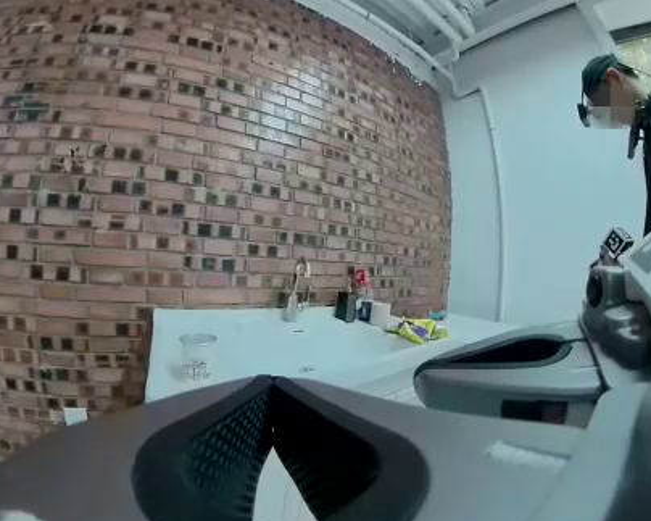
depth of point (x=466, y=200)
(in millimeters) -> Somewhere near 1715 mm.
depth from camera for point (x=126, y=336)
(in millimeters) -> 617 mm, roughly.
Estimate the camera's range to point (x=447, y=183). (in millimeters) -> Close to 1760 mm.
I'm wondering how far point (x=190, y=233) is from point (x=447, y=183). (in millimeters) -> Just about 1781 mm.
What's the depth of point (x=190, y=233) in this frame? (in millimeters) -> The camera is 743 mm from point (x=190, y=233).
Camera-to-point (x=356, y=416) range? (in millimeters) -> About 69 mm from the camera.
